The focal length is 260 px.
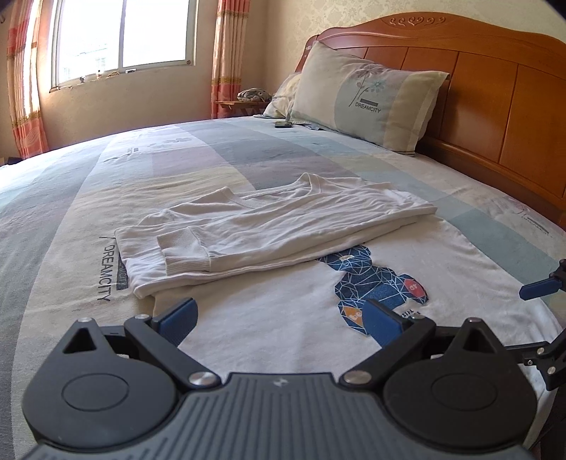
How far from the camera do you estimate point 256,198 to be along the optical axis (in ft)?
1.352

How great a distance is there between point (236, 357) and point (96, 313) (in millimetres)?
140

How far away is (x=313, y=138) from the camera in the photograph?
863 mm

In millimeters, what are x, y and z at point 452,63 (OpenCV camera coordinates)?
(648, -662, 664)

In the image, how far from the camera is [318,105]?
99.2cm

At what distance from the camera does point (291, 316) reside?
21.5 cm

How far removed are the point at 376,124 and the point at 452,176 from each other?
32.3cm

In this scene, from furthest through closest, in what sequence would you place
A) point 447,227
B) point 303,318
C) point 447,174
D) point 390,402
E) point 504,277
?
point 447,174 > point 447,227 > point 504,277 > point 303,318 > point 390,402

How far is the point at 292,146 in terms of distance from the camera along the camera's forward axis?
0.717 meters

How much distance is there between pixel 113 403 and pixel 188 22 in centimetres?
271.9

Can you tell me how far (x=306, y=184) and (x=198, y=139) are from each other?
0.533m

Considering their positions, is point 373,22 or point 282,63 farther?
point 282,63

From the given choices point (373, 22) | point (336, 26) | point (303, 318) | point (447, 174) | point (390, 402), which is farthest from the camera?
point (336, 26)

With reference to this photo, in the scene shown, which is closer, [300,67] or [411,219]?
[411,219]

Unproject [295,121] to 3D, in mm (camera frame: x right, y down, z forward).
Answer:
(77, -580, 1218)

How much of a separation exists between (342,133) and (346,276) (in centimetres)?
90.5

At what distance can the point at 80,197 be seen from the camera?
0.400m

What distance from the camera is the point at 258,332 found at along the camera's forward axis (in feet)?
0.649

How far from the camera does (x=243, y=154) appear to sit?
62.7 centimetres

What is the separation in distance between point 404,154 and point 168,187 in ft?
2.446

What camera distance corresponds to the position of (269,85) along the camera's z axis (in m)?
2.199

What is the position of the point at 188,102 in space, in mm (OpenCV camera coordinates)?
(-831, -1232, 2058)

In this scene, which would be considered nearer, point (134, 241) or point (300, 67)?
point (134, 241)
